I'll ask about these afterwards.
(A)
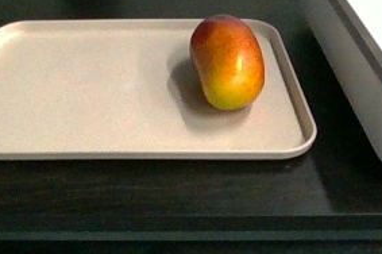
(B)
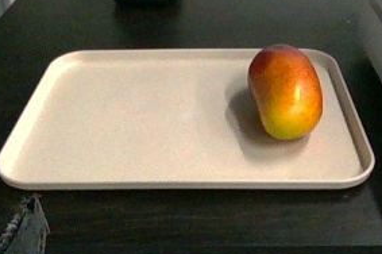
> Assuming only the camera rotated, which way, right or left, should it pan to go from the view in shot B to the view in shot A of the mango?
right
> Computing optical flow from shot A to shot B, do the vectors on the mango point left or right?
right
